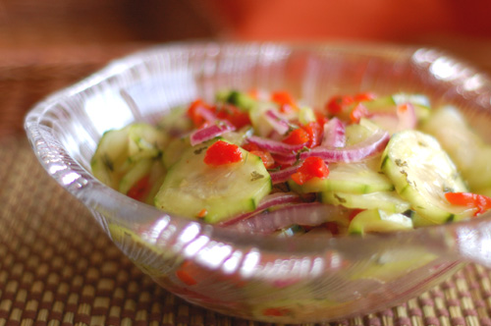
width of the cucumber slice at pixel <213, 186> (centimetres)	4
